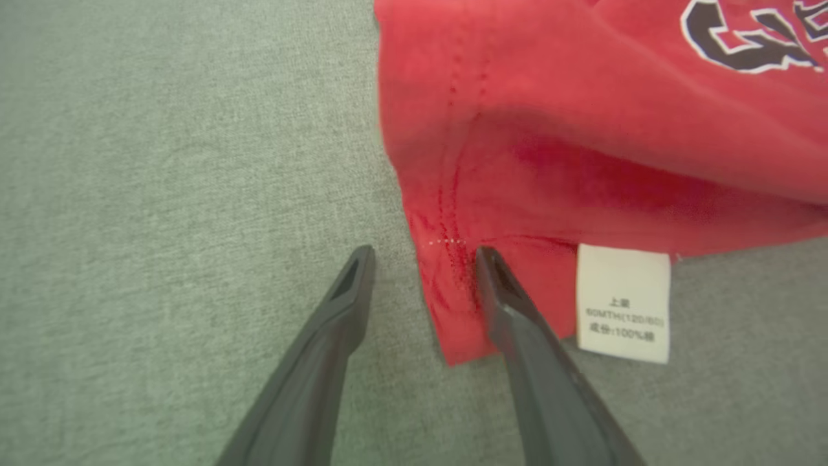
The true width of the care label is 2.7 cm.
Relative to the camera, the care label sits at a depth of 9.3 cm.
